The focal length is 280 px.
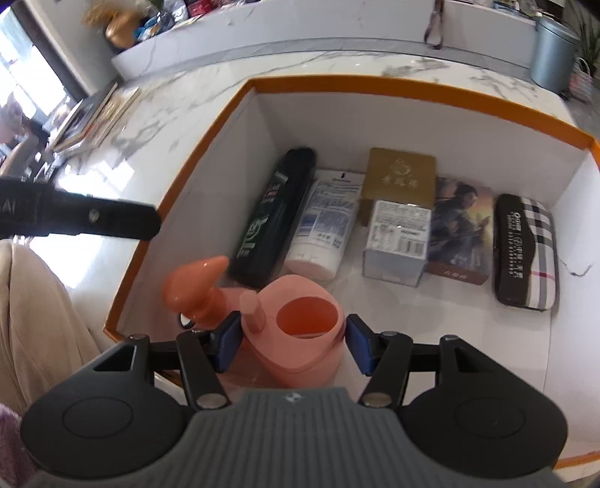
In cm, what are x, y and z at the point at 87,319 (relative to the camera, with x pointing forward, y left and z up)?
(27.2, 25.8, -8.3)

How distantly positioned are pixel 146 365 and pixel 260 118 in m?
0.219

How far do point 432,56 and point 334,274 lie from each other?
1.470 metres

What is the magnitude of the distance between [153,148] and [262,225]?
302 mm

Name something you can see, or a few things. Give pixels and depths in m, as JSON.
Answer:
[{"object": "orange cardboard box", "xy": [412, 88], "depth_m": 0.159}]

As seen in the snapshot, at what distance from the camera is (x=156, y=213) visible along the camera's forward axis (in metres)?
0.126

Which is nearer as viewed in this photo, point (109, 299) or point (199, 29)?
point (109, 299)

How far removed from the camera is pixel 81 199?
0.297 ft

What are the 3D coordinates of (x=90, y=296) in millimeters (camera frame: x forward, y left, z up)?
(287, 261, -56)

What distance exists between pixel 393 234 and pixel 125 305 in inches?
6.79

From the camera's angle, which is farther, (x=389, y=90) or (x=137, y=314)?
(x=389, y=90)

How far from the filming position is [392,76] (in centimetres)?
34.6

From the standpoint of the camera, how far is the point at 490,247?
18.3 centimetres

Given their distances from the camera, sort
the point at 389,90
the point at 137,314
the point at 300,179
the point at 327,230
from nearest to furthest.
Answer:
the point at 137,314
the point at 389,90
the point at 327,230
the point at 300,179

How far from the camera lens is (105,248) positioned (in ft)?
1.040

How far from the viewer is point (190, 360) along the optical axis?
0.247 feet

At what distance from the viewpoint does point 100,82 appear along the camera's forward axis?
1.792 m

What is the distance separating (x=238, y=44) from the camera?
4.812ft
